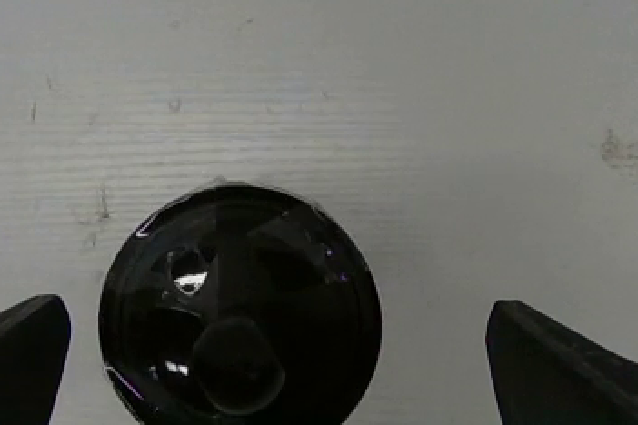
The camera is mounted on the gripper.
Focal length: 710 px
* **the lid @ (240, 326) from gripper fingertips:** 18 mm
